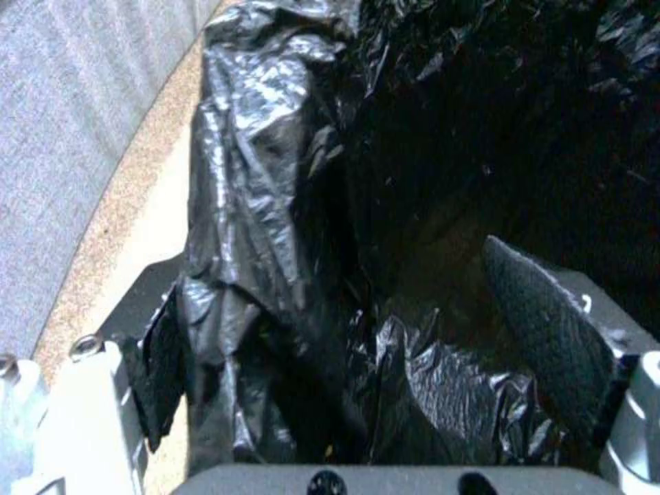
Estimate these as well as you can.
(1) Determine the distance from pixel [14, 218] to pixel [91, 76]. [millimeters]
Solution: 128 mm
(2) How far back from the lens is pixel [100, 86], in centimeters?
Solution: 35.5 cm
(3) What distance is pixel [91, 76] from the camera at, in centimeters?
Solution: 34.2 cm
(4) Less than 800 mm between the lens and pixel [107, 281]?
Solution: Yes
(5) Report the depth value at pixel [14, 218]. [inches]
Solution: 11.5 in
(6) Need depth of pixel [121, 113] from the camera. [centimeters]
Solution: 38.9 cm
